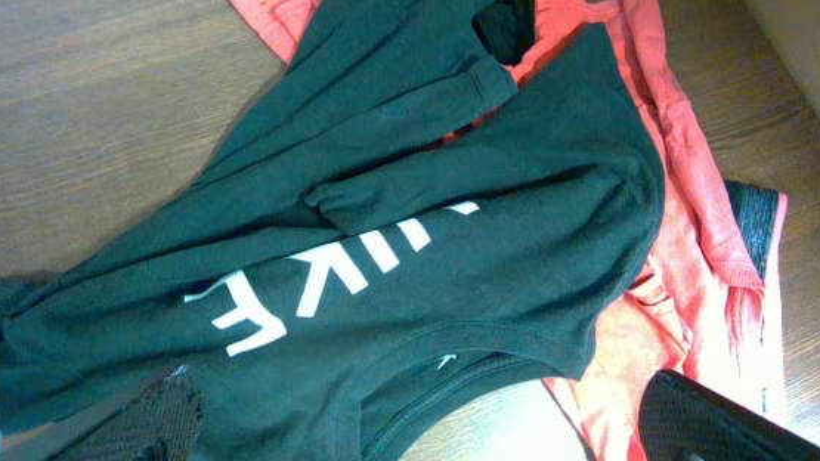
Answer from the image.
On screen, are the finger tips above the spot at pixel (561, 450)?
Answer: Yes
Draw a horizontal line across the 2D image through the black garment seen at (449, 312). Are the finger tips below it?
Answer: Yes
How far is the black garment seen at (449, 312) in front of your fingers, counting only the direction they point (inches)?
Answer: 9.8 inches
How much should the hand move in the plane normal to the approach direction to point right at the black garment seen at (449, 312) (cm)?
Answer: Right 2.4 centimeters, then down 15.9 centimeters
